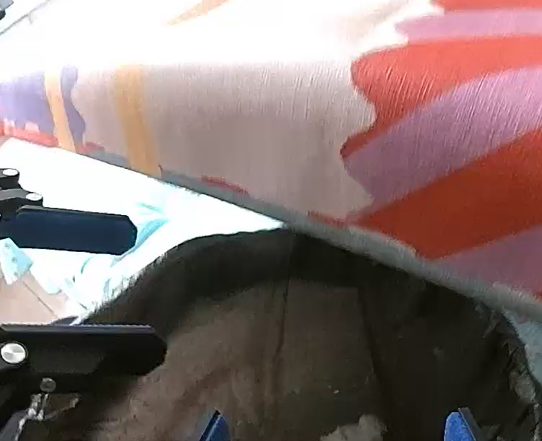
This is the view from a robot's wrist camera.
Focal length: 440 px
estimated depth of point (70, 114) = 23.9 centimeters
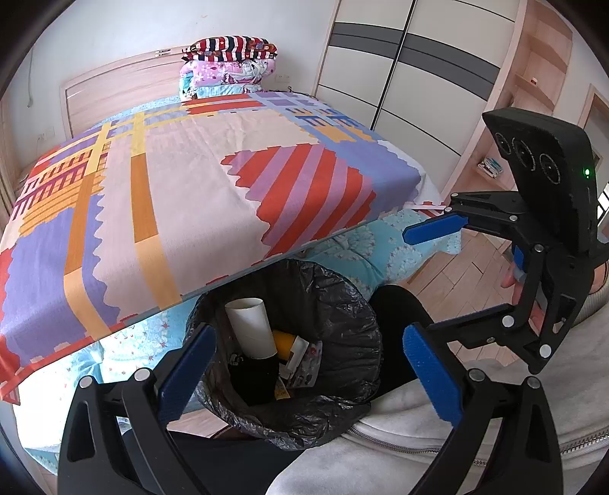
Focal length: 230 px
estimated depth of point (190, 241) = 19.1 centimeters
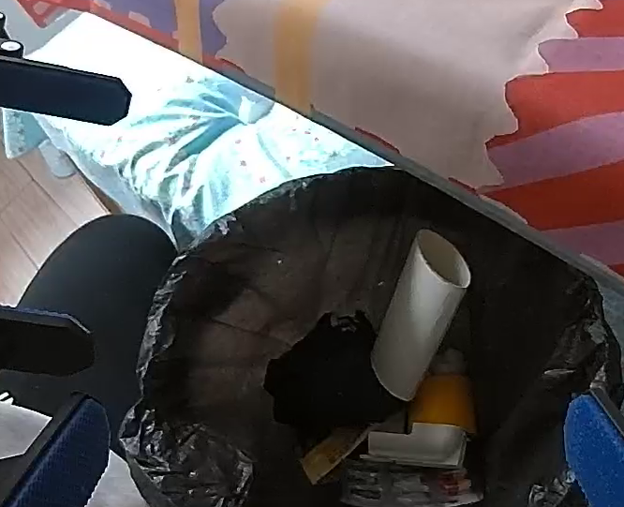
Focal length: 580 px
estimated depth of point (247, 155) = 57.9 centimeters
